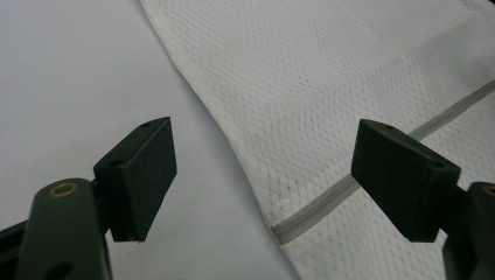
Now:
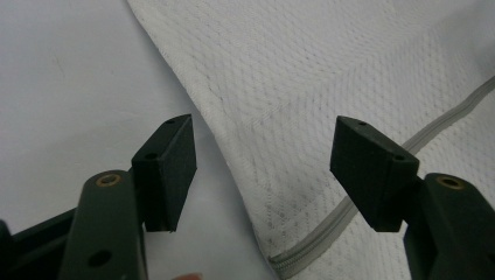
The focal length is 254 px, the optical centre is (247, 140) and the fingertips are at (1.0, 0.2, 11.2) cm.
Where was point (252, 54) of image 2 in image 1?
[258, 83]
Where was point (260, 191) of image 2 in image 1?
[263, 177]
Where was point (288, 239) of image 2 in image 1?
[285, 212]
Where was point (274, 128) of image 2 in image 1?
[274, 135]
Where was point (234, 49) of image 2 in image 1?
[243, 81]
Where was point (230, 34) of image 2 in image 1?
[241, 71]
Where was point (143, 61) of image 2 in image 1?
[179, 93]
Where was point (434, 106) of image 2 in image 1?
[419, 115]
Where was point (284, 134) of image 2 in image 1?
[283, 139]
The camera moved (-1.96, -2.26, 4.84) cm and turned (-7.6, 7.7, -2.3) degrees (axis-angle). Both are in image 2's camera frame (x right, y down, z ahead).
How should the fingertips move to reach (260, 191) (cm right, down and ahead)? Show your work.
Match in image 1: (263, 177)
Lens distortion: small
Without the rotation = (263, 177) rotated by (7.6, -7.7, 2.3) degrees = (228, 143)
Parallax in y = 143 − 191 = -48 px
Pixels from centre = 143 − 140 = 3 px
Depth = (focal length × move down − pixels from centre × move ahead) / parallax = (254 × (-2.26) − 3 × 4.84) / (-48) = (-574.04 − 14.52) / (-48) = -588.56 / (-48) = 12.3 cm
Right of the camera = (x − centre x) × depth / focal length = (260 − 247) × 12.3 / 254 = 0.6 cm
Down from the camera = (y − centre y) × depth / focal length = (191 − 140) × 12.3 / 254 = 2.5 cm
From the fingertips = (right, down, depth) − fingertips = (0.6, 2.5, 12.3) − (1.0, 0.2, 11.2) = (-0.4, 2.3, 1.1) cm
Would closing now pinch that exact spot? no
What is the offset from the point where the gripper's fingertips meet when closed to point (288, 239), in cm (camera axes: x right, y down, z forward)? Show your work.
Match in image 1: (285, 212)
Lens distortion: small
Without the rotation = (285, 212) rotated by (7.6, -7.7, 2.3) degrees = (248, 177)
Parallax in y = 177 − 239 = -62 px
Pixels from centre = 177 − 140 = 37 px
Depth = (focal length × move down − pixels from centre × move ahead) / parallax = (254 × (-2.26) − 37 × 4.84) / (-62) = (-574.04 − 179.08) / (-62) = -753.12 / (-62) = 12.1 cm
Right of the camera = (x − centre x) × depth / focal length = (288 − 247) × 12.1 / 254 = 2.0 cm
Down from the camera = (y − centre y) × depth / focal length = (239 − 140) × 12.1 / 254 = 4.7 cm
From the fingertips = (right, down, depth) − fingertips = (2.0, 4.7, 12.1) − (1.0, 0.2, 11.2) = (1.0, 4.5, 0.9) cm
Would closing now pinch that exact spot? no
